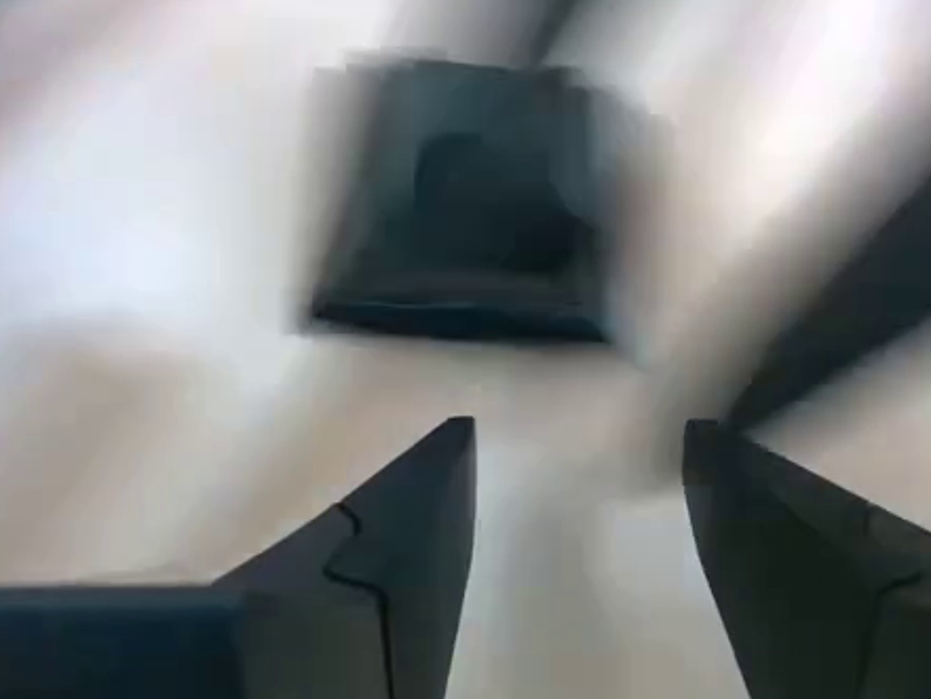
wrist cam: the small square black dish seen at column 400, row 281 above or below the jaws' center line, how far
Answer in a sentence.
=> In the eye-in-hand camera, the up/down gap between the gripper's aim and the small square black dish seen at column 400, row 281 is 0.8 in up.
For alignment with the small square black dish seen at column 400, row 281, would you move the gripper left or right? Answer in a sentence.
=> The lateral correction needed for the small square black dish seen at column 400, row 281 is to the left.
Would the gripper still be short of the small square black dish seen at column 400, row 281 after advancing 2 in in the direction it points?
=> no
